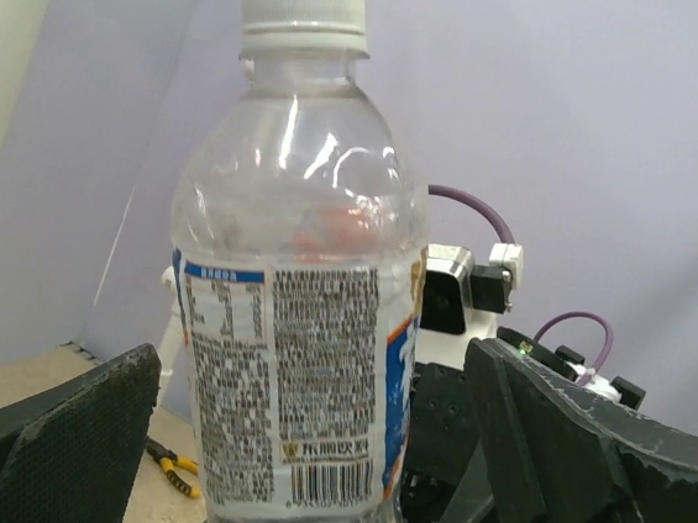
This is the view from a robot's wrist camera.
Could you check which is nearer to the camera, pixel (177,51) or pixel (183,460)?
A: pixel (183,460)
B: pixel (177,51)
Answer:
A: pixel (183,460)
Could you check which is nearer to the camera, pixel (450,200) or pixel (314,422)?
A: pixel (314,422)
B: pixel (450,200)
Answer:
A: pixel (314,422)
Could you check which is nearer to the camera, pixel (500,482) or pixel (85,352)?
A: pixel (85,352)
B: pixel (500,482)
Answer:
B: pixel (500,482)
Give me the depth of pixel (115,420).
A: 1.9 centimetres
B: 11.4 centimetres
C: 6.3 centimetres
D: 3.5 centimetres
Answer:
B: 11.4 centimetres
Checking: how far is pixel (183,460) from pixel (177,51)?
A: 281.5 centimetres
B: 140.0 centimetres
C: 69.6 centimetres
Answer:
C: 69.6 centimetres
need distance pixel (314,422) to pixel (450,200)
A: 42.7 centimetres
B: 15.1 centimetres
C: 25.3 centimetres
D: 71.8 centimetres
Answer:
D: 71.8 centimetres
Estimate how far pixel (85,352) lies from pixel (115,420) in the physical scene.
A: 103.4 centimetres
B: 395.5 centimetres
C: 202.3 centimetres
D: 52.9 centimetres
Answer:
A: 103.4 centimetres
